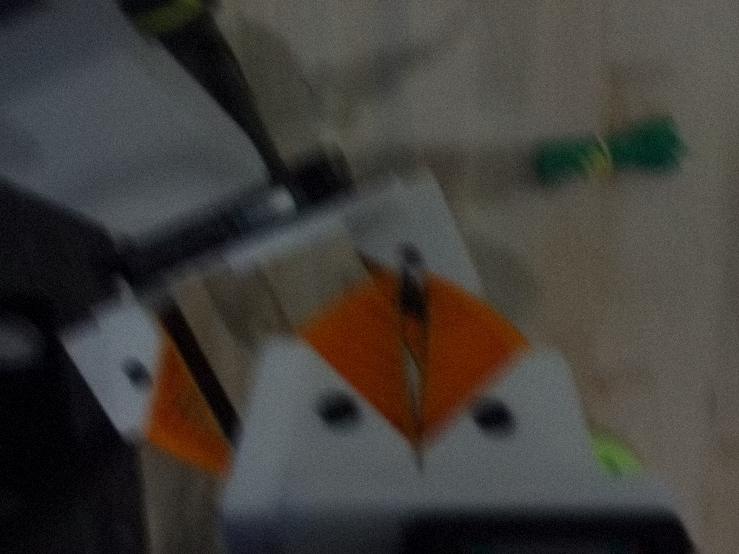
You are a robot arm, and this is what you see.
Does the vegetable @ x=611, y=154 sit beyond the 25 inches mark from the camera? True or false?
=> false
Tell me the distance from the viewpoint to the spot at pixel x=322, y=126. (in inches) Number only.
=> 16
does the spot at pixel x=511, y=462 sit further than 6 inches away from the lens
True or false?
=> false
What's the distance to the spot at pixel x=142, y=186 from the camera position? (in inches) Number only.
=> 7
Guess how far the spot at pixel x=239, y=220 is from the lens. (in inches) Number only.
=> 8
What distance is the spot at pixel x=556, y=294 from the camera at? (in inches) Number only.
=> 16
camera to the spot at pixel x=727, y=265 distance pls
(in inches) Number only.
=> 16
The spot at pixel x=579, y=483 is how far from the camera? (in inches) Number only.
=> 4
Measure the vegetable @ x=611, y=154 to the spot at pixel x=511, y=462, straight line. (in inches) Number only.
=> 12
